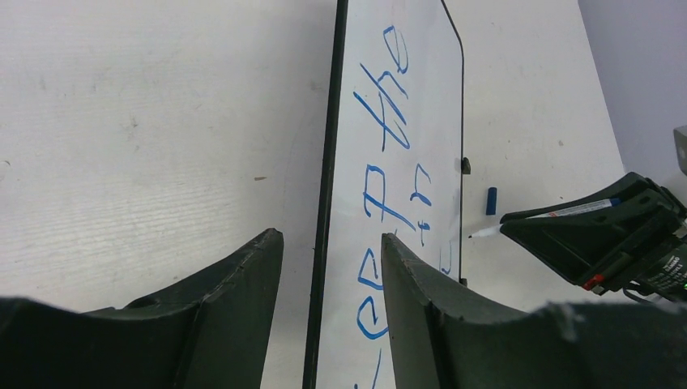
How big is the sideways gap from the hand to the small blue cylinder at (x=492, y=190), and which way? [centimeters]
Best guess: 22.0 cm to the right.
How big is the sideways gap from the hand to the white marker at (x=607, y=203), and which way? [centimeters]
Best guess: 23.8 cm to the right.
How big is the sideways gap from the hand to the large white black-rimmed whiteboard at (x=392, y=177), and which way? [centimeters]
Best guess: 4.2 cm to the right.
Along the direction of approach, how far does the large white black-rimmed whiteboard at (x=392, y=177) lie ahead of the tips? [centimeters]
About 9.8 cm.
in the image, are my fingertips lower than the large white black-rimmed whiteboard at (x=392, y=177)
Yes.
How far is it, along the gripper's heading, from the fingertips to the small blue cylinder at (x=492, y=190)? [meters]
Approximately 0.250 m.
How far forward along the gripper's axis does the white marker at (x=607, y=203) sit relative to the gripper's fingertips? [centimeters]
Estimated 11.2 cm.
